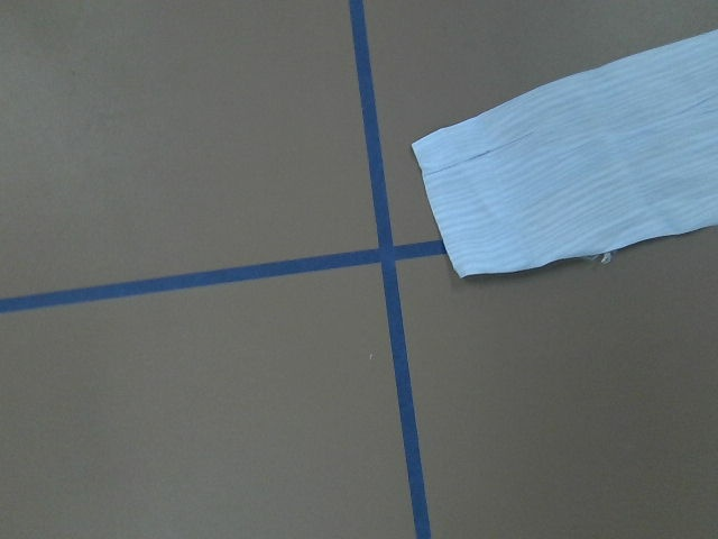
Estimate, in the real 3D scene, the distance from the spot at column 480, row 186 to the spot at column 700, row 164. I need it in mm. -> My estimate is 147 millimeters.
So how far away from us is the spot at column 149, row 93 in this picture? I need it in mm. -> It's 370 millimeters away.
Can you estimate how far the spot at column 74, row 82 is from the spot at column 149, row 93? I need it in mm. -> It's about 57 millimeters.
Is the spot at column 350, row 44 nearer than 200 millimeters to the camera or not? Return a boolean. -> False
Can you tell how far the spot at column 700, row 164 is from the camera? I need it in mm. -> It's 348 millimeters away.
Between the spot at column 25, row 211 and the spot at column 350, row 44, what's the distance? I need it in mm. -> Roughly 259 millimeters.
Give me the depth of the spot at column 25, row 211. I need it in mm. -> Maybe 370 millimeters.
